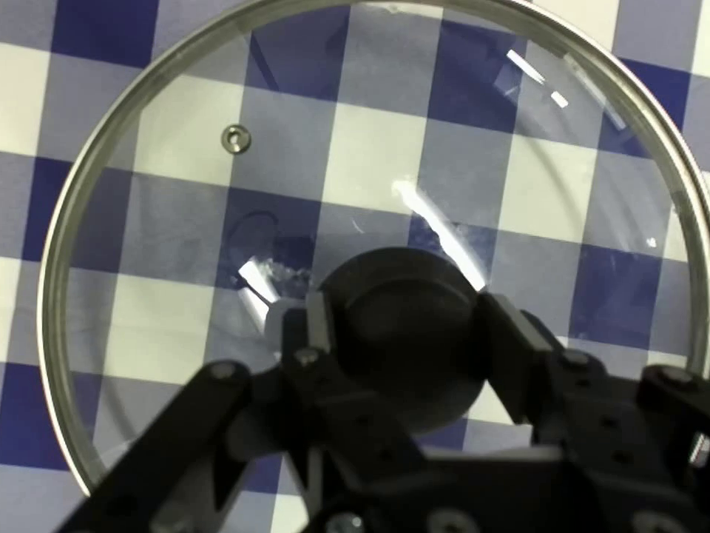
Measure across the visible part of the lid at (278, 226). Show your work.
Real span ≈ 23.9 cm
Endpoints: (43, 268), (689, 154)
Span in pixels = √((689 - 43)² + (268 - 154)²) = 656 px
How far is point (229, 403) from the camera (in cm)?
10.7
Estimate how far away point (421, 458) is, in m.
0.088
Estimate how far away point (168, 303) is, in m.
0.242
